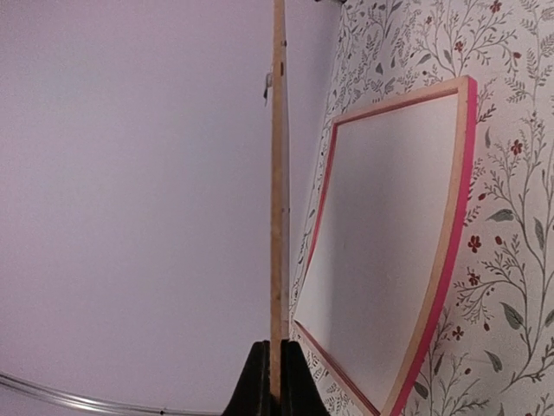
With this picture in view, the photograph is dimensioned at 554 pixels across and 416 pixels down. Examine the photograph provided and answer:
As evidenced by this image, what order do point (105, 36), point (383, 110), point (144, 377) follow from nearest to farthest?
point (383, 110), point (105, 36), point (144, 377)

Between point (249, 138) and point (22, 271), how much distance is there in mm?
629

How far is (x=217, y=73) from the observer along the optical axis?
1.993 feet

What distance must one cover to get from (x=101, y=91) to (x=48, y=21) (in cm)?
26.4

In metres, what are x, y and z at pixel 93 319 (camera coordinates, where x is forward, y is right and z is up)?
(0.564, -0.423, -0.269)

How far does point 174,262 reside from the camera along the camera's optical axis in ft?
2.010

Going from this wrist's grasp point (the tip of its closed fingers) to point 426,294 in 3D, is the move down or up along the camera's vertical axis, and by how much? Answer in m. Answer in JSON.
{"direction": "down", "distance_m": 0.045}

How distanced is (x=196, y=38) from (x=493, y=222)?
65.9cm

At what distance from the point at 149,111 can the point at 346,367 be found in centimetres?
61.6

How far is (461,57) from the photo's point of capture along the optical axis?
283 mm

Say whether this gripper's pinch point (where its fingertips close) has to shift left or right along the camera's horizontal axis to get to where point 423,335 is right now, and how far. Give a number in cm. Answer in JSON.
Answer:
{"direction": "right", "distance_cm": 16.0}

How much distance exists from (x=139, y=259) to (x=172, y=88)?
1.240 feet

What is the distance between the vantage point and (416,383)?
271 millimetres

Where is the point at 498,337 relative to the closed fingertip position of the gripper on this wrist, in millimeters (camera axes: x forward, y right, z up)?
(102, 203, -70)

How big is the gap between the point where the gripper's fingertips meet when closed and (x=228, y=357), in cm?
66.7

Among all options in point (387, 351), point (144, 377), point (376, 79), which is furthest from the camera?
point (144, 377)

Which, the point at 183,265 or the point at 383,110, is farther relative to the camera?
the point at 183,265

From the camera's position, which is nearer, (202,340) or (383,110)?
(383,110)

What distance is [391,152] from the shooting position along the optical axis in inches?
15.92

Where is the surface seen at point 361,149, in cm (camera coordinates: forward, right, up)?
(48.4, 14.9, 9.3)

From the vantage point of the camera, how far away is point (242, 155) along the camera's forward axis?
637 mm

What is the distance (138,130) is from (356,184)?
1.483ft

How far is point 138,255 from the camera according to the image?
0.589 metres

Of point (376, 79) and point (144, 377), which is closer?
point (376, 79)

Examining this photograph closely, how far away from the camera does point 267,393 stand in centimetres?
6.6

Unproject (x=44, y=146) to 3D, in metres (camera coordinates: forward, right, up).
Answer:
(0.507, -0.507, 0.128)

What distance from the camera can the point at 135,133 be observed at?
569 millimetres
